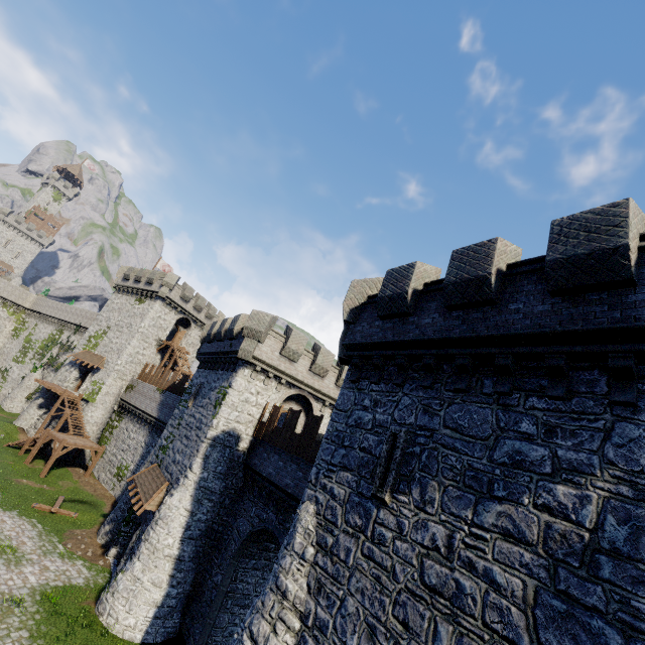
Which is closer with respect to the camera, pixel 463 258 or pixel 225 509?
pixel 463 258

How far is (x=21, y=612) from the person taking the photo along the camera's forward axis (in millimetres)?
14000

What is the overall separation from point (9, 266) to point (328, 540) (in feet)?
350

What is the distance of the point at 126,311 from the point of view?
4134 centimetres

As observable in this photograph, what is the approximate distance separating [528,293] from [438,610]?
22.2ft

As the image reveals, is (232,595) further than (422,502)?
Yes

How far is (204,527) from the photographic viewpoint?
58.5 feet

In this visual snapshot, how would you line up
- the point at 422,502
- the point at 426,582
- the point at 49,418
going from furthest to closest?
the point at 49,418, the point at 422,502, the point at 426,582

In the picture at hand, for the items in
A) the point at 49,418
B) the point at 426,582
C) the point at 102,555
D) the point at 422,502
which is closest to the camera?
the point at 426,582

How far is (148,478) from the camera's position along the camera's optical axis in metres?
21.2

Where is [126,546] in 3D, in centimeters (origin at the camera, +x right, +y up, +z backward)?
(-1237, -1415, -2034)

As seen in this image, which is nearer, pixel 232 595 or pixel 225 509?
pixel 232 595

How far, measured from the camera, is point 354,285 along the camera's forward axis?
42.0ft

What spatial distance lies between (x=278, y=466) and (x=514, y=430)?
13039mm

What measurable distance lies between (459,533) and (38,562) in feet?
75.4

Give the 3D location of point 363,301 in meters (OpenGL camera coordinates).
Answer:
(1.58, 0.80, -12.45)

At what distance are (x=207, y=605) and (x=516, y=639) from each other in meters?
17.0

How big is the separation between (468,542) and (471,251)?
6.83 meters

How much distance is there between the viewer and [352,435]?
10.1m

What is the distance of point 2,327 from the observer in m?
54.2

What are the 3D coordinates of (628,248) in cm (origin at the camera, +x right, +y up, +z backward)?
(559, 135, -589)

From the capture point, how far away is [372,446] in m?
9.26

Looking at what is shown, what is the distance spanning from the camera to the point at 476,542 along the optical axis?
6211 mm
